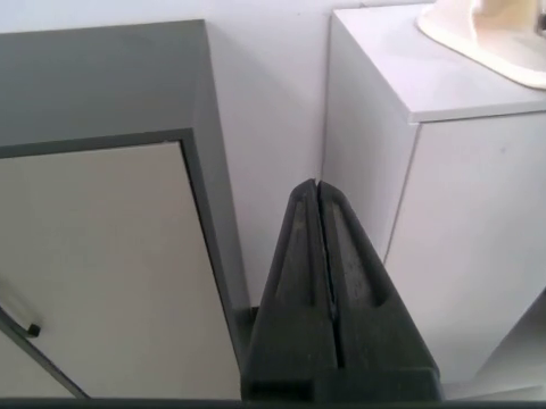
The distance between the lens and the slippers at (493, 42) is 32.7 centimetres.
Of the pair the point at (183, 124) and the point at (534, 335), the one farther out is the point at (534, 335).
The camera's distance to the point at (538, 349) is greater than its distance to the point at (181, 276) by 33.5 centimetres.
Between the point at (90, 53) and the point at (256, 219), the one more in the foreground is the point at (90, 53).
